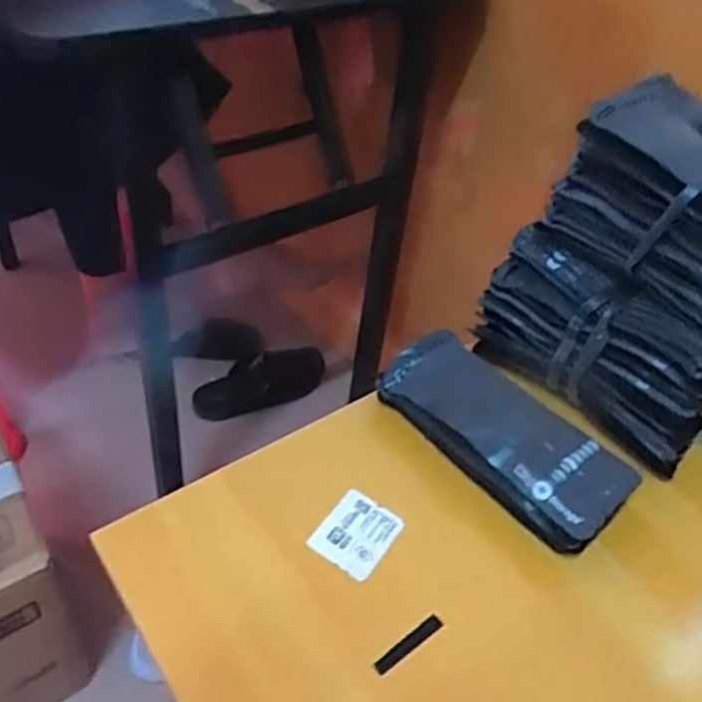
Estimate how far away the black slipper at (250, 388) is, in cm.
127.0
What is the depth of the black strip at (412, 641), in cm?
43.6
